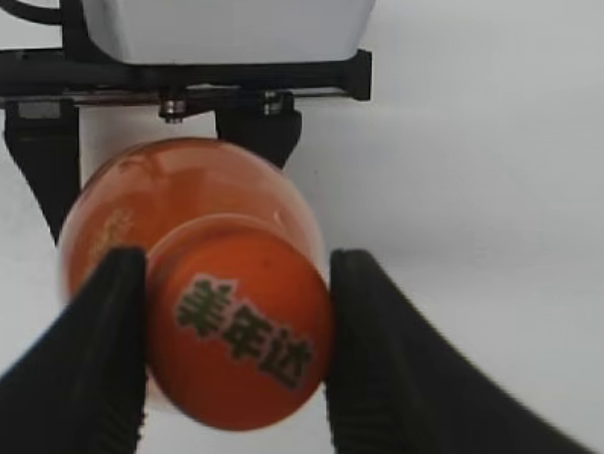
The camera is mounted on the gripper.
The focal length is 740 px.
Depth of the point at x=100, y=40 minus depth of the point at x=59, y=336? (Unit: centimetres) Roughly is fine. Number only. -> 12
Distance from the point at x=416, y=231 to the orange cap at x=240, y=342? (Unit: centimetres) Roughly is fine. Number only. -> 33
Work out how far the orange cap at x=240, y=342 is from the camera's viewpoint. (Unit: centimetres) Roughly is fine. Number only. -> 11
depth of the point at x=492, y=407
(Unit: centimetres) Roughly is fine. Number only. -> 8
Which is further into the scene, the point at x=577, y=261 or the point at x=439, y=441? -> point at x=577, y=261
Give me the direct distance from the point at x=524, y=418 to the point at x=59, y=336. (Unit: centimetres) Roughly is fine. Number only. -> 5
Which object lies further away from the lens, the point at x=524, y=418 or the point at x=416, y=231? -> point at x=416, y=231
